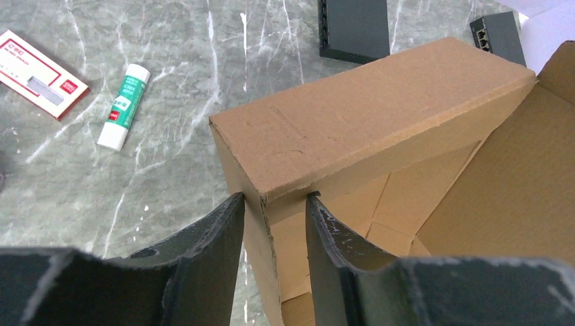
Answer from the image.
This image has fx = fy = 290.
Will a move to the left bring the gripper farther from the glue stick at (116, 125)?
Nope

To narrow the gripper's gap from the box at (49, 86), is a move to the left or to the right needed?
left

